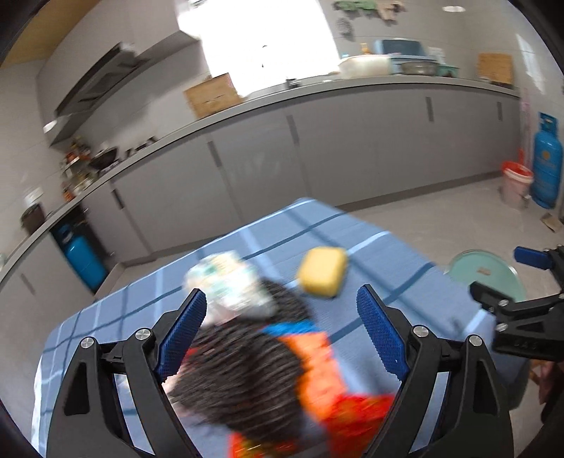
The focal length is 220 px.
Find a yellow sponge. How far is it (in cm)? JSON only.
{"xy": [323, 270], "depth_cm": 27.1}
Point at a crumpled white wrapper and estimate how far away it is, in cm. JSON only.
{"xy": [229, 282], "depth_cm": 22.8}
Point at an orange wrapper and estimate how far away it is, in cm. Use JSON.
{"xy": [317, 370], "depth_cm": 15.8}
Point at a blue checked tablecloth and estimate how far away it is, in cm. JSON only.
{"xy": [370, 254], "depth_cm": 30.3}
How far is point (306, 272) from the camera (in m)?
0.275
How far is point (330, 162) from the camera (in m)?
1.102
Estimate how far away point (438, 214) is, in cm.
101.0
